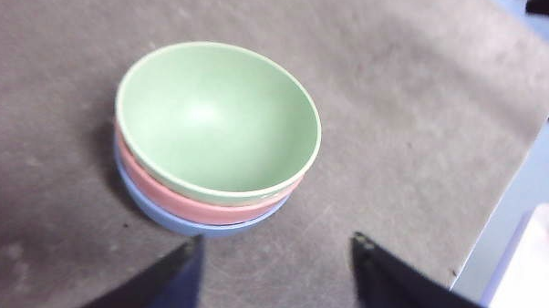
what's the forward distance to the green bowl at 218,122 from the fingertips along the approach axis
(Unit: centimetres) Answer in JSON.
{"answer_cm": 27.5}
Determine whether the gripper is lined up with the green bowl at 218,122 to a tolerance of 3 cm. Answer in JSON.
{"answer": false}
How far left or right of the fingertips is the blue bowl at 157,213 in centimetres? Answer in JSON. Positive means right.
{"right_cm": -8.6}
